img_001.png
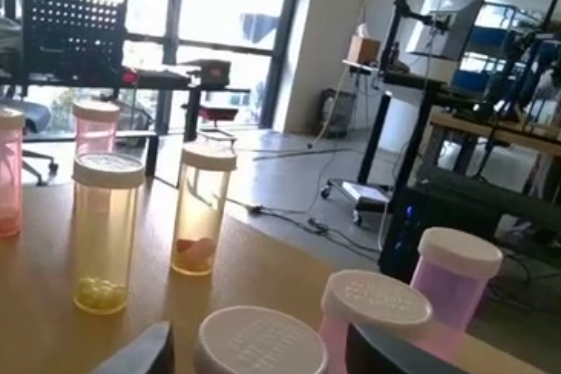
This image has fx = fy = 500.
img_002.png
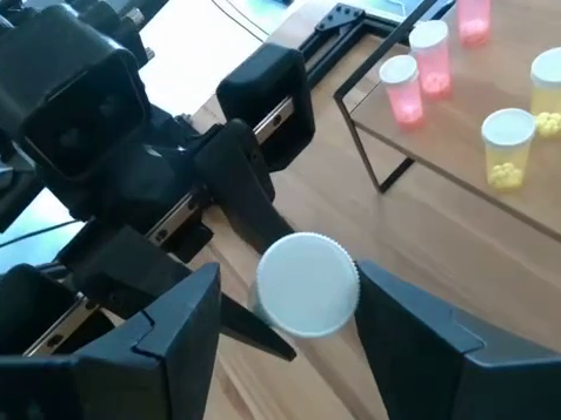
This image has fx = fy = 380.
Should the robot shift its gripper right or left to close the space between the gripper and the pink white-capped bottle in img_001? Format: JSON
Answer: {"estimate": "right"}
